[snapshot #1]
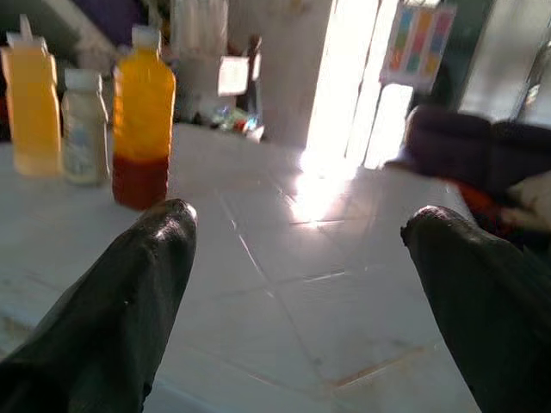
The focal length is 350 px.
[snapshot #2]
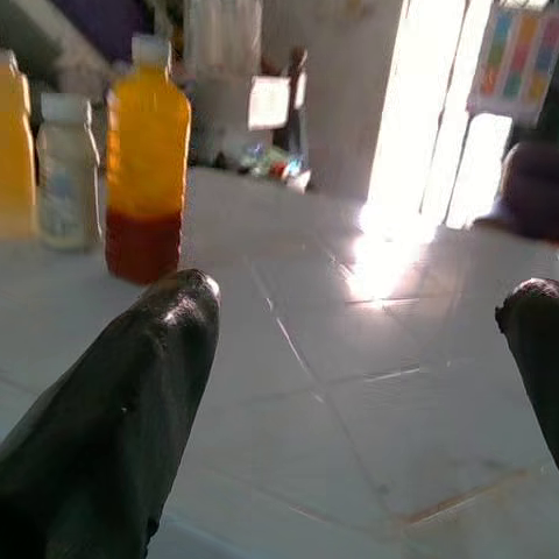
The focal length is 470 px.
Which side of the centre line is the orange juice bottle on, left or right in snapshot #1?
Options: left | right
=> left
